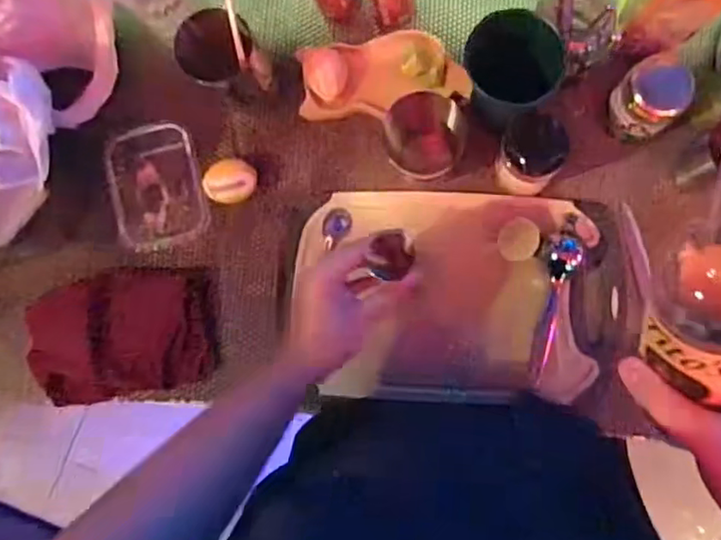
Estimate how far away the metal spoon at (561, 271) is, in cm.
69.8
